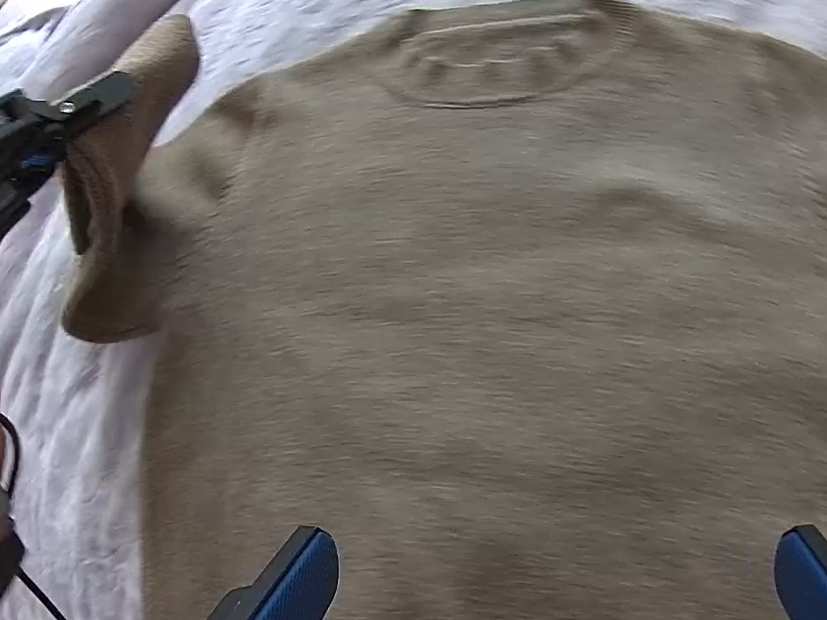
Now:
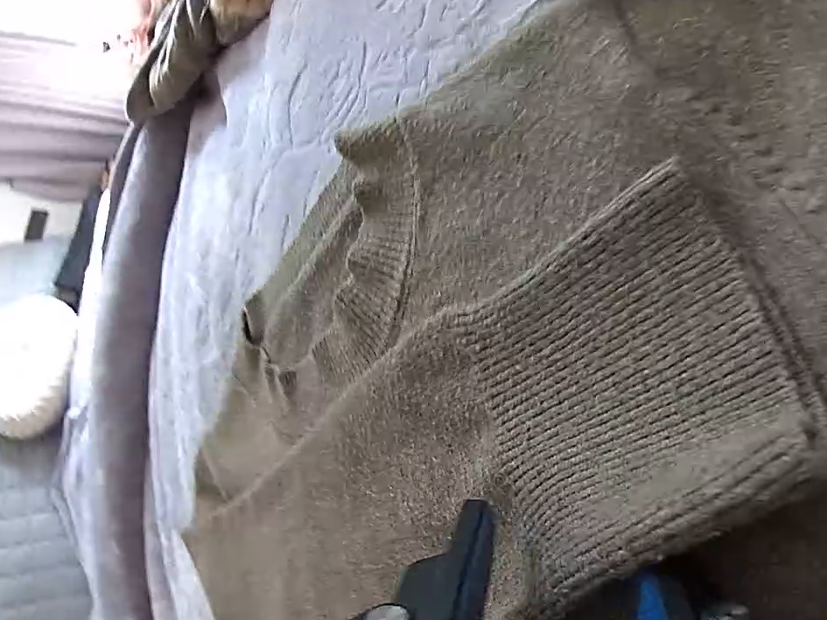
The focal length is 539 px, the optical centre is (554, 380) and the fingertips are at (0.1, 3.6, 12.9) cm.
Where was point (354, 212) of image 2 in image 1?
[572, 22]
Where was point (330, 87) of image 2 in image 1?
out of view
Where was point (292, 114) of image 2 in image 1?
out of view
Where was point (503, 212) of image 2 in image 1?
[669, 80]
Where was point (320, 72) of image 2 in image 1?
out of view
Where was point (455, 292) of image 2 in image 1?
[622, 93]
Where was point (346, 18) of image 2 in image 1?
out of view
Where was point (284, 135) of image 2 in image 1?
out of view
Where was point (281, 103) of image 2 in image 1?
out of view
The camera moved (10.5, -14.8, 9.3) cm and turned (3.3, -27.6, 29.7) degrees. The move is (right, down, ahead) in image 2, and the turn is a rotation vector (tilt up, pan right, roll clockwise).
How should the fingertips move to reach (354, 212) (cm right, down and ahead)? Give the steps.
In image 1: (572, 22)
Lens distortion: too large to triangulate
Depth by eye ~ 17.9 cm
Right of the camera ~ -7.2 cm
Down from the camera ~ -6.1 cm
From the fingertips = (right, down, depth) - fingertips = (-7.2, -6.1, 17.9) - (0.1, 3.6, 12.9) = (-7.3, -9.7, 5.0) cm
Would the fingertips close on that exact spot? no
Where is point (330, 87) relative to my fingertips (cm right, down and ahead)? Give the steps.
In image 1: out of view, so can't triangulate
Depth by eye ~ 20.0 cm
Right of the camera ~ -10.0 cm
Down from the camera ~ -13.1 cm
From the fingertips = (right, down, depth) - fingertips = (-10.0, -13.1, 20.0) - (0.1, 3.6, 12.9) = (-10.1, -16.7, 7.1) cm
Would the fingertips close on that exact spot? no
